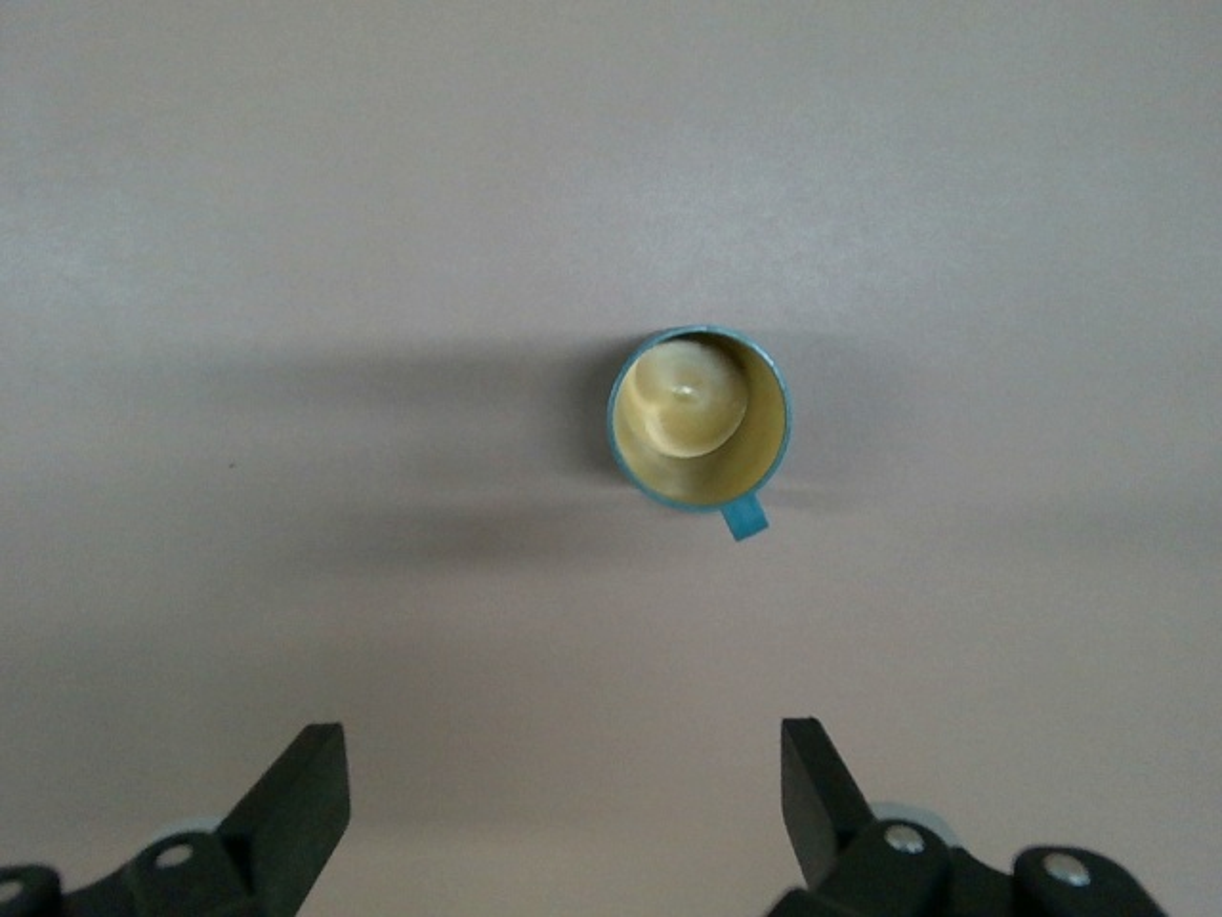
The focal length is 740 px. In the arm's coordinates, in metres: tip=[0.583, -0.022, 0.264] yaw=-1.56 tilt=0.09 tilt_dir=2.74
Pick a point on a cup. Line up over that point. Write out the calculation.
Cup: pixel (697, 405)
Where the gripper would land: (609, 471)
Offset right in the image: about 0.049 m
Offset up in the image: about 0.037 m
Image right, in the arm's axes = (cos(yaw), sin(yaw)) = (cos(-1.56), sin(-1.56)) = (0.011, -1.000)
Image up, in the arm's axes = (-sin(yaw), cos(yaw)) = (1.000, 0.011)
Move = offset right * image right + offset up * image up = 0.049 * (0.011, -1.000) + 0.037 * (1.000, 0.011) = (0.038, -0.049) m
Goal = tip + move = (0.583, -0.022) + (0.038, -0.049) = (0.621, -0.071) m
Distance to move = sqrt(0.038^2 + (-0.049)^2) = 0.062 m
Lined up to begin with (within 0.02 m)? 0.062 >= 0.02, so no
